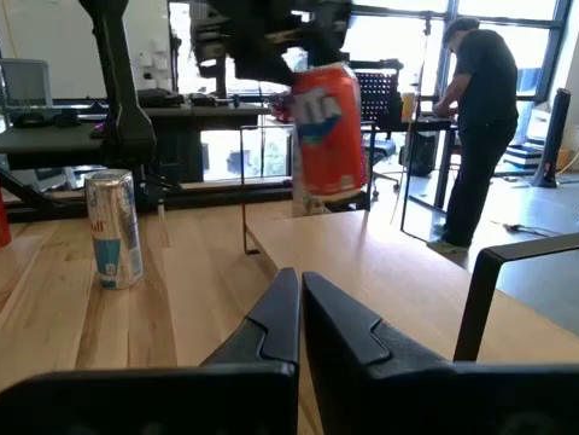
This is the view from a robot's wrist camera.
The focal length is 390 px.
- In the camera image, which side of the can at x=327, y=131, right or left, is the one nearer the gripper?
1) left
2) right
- 1
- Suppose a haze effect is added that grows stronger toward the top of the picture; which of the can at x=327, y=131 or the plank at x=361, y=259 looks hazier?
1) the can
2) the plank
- 1
